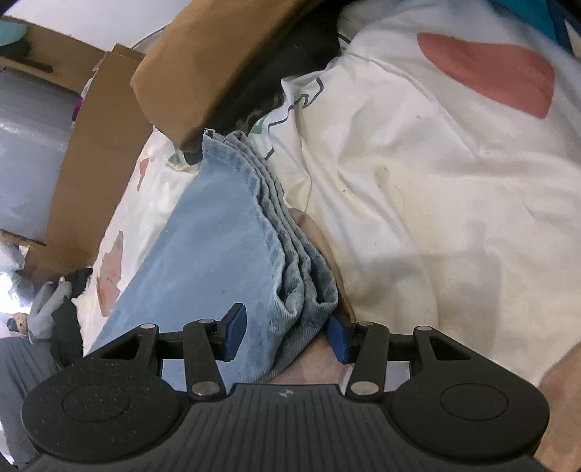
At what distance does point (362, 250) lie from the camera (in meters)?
0.15

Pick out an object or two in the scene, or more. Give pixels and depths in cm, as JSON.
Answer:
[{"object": "jeans", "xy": [214, 254], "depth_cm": 23.4}, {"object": "brown folded garment", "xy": [218, 55], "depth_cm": 21.1}]

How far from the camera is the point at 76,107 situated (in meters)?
0.46

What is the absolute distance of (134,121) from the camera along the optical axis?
1.640ft

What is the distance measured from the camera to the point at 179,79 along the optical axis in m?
0.24

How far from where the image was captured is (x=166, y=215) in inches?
12.67

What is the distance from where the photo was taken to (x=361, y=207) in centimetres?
15.1

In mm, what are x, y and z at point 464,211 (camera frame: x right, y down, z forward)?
(86, -18, 112)

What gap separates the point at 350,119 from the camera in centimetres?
16.3

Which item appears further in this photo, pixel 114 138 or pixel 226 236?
pixel 114 138

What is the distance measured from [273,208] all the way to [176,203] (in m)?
0.16

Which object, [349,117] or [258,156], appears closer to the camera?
[349,117]

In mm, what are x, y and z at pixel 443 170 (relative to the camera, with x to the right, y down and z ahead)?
(82, -41, 122)

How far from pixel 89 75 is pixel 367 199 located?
97.4 cm

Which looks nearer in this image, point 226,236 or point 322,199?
point 322,199

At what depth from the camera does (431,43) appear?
12.5 cm

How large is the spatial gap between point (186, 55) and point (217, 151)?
13.1 centimetres

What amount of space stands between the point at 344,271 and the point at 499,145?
11.2 cm
